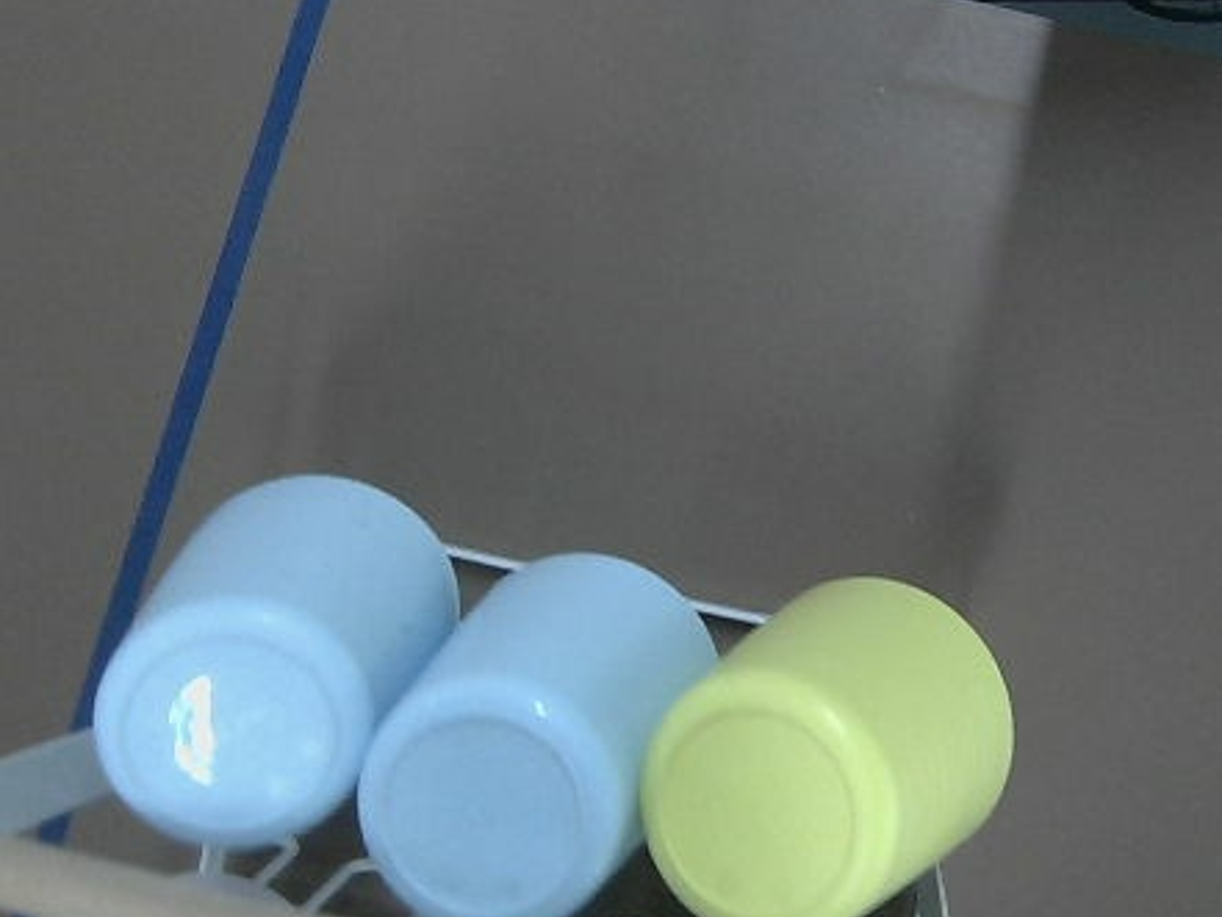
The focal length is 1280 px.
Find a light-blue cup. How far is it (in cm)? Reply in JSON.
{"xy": [502, 771], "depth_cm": 26.4}
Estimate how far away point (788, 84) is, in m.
0.440
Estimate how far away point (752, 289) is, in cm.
43.4
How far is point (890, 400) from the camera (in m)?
0.428
